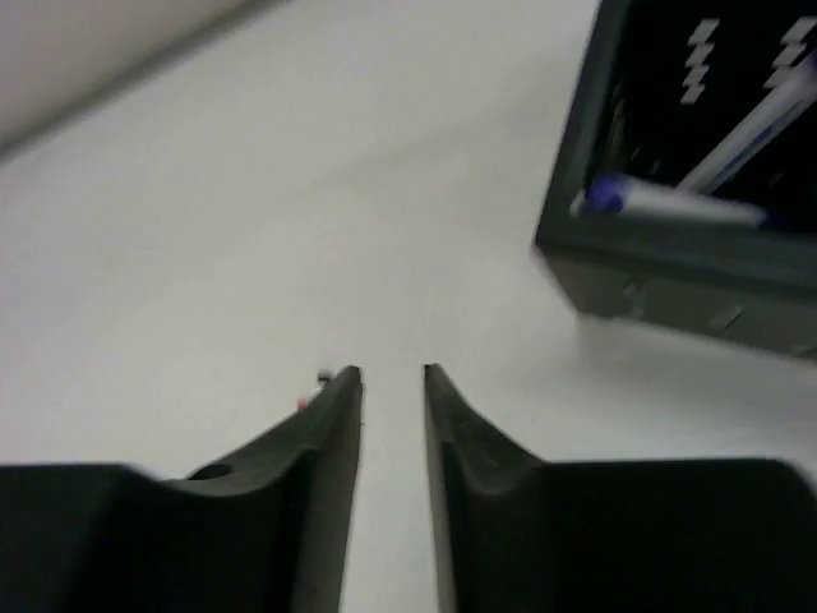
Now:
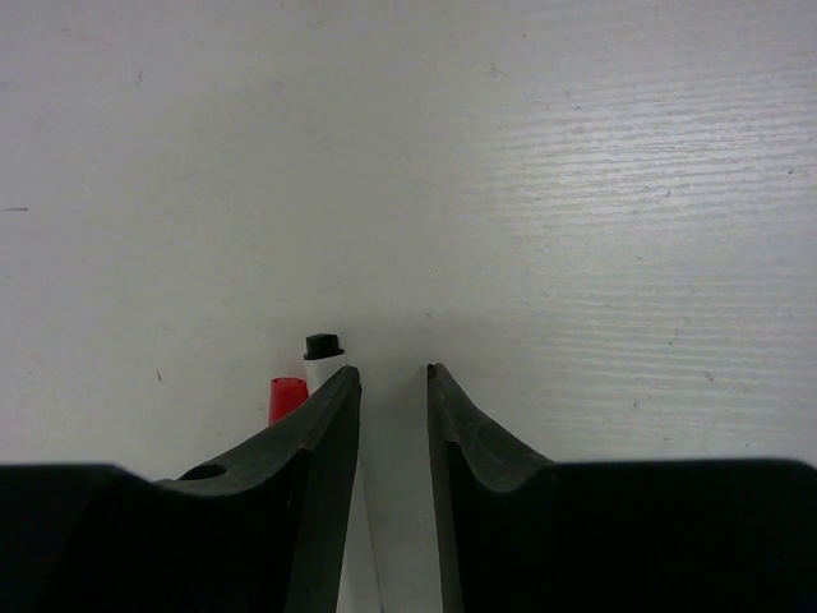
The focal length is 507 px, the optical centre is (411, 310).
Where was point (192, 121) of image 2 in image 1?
[242, 298]
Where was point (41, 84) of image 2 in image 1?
[185, 294]
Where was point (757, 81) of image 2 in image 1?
[449, 236]
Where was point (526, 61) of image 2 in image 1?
[364, 247]
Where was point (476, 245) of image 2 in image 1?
[354, 326]
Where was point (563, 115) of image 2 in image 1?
[380, 265]
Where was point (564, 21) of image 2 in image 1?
[376, 229]
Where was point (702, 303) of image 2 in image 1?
[445, 332]
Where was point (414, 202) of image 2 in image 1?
[328, 313]
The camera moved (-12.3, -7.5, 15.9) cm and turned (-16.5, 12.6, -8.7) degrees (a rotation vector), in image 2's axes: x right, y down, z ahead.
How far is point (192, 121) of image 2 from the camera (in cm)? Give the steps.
Match in image 1: (242, 298)
Lens distortion: small
Without the rotation = (242, 298) rotated by (16.5, -12.6, 8.7) degrees = (107, 96)
Disparity in x = 107 − 192 = -85 px
Pixels from centre = 107 − 411 = -304 px
Depth = (focal length × move right − pixels from centre × move ahead) / disparity = (507 × (-12.3) − (-304) × 15.9) / (-85) = (-6236.1 − (-4833.6)) / (-85) = -1402.5 / (-85) = 16.5 cm
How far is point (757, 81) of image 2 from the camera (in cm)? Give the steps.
Match in image 1: (449, 236)
Lens distortion: small
Without the rotation = (449, 236) rotated by (16.5, -12.6, 8.7) degrees = (359, 73)
Disparity in x = 359 − 757 = -398 px
Pixels from centre = 359 − 411 = -52 px
Depth = (focal length × move right − pixels from centre × move ahead) / disparity = (507 × (-12.3) − (-52) × 15.9) / (-398) = (-6236.1 − (-826.8)) / (-398) = -5409.3 / (-398) = 13.6 cm
